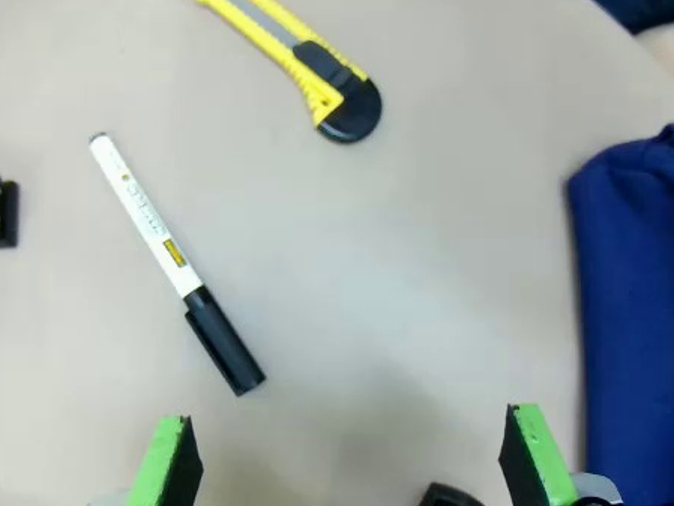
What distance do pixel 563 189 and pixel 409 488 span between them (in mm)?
174

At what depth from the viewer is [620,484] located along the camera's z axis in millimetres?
230

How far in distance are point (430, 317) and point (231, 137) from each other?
12.7cm

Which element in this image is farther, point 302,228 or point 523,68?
point 523,68

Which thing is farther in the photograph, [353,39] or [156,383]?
[353,39]

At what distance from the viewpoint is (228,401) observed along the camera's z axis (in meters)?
0.234

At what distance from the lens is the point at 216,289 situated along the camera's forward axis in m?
0.241

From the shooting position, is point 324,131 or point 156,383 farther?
point 324,131

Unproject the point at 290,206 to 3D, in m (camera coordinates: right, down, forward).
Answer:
(-0.021, -0.022, 0.252)

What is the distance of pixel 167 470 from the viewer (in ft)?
0.363

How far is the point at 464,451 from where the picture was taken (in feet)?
0.812

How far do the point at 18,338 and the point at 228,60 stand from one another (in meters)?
0.169

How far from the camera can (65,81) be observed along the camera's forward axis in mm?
244

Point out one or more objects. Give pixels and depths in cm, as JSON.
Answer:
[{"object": "marker", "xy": [174, 263], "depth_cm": 23.8}]

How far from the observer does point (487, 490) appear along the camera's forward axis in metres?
0.246

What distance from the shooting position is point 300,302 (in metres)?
0.246

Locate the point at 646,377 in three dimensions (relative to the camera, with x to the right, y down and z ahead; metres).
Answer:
(0.148, 0.057, 0.227)

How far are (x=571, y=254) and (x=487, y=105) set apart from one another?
0.296 ft
